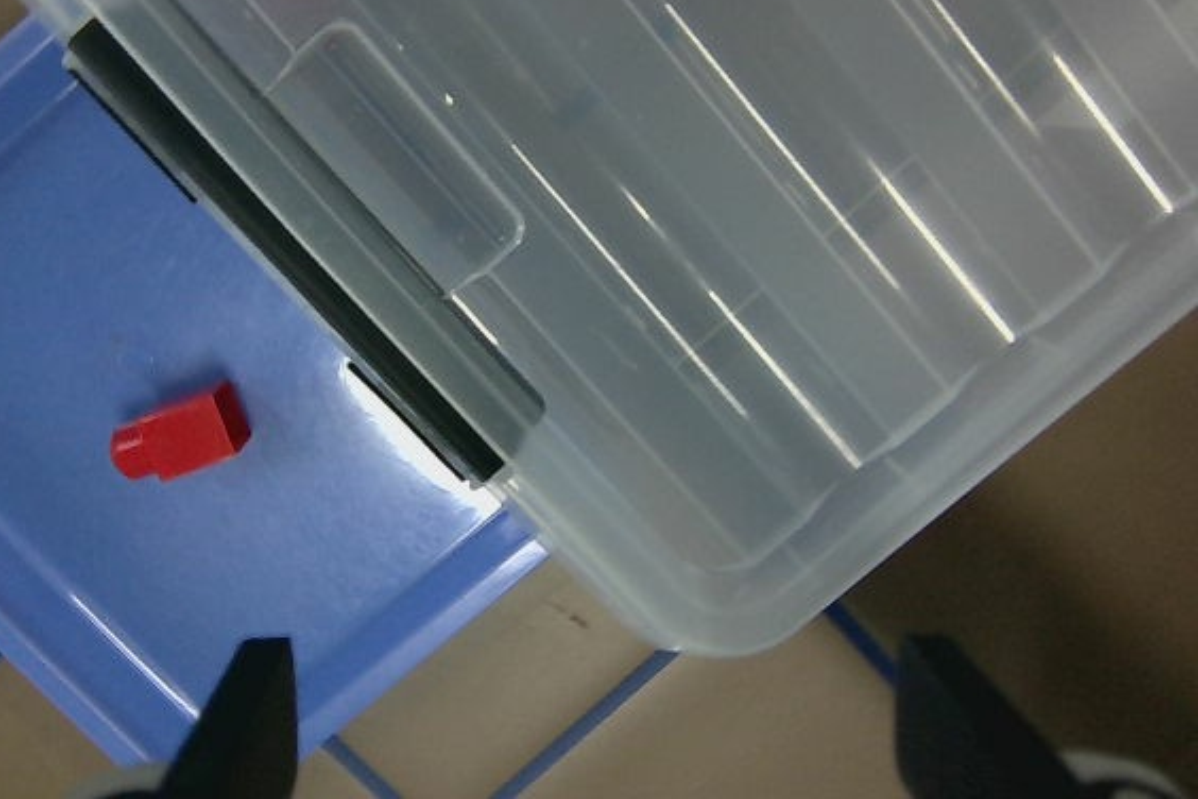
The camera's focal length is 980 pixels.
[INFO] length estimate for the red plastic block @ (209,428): 5.9 cm
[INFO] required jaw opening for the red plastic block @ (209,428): 3.2 cm
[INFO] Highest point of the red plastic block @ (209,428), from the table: 2.9 cm
